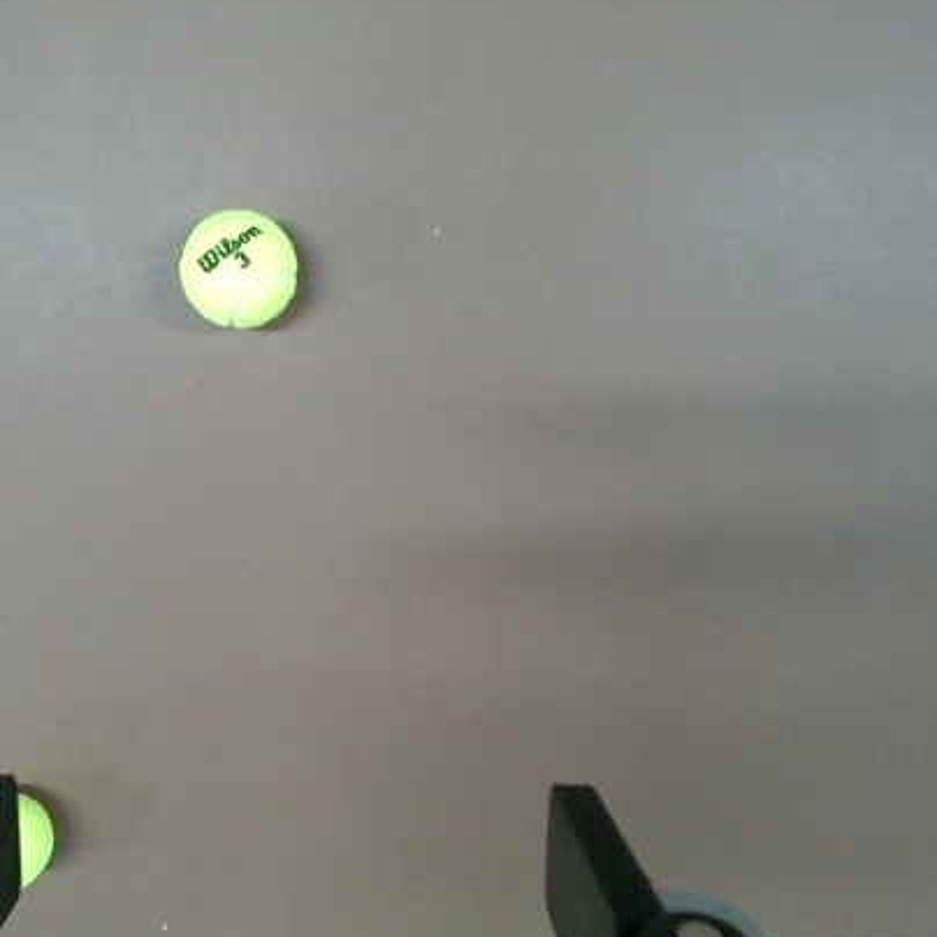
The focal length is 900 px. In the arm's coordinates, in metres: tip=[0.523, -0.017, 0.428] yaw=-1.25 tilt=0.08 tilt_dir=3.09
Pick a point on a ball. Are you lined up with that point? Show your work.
Ball: at (237, 263)
Where the gripper would land: (344, 481)
Error right in the picture ≈ -0.055 m
Error up in the picture ≈ 0.135 m
Picture right, in the arm's axes = (cos(yaw), sin(yaw)) = (cos(-1.25), sin(-1.25)) = (0.315, -0.949)
Picture up, in the arm's axes = (-sin(yaw), cos(yaw)) = (0.949, 0.315)
Move = error right · picture right + error up · picture up = -0.055 · (0.315, -0.949) + 0.135 · (0.949, 0.315) = (0.111, 0.095) m
New position = tip + move = (0.523, -0.017) + (0.111, 0.095) = (0.634, 0.078) m
Distance to move = √(0.111² + 0.095²) = 0.146 m
Lined up (within 0.02 m)? 0.146 ≥ 0.02, so no
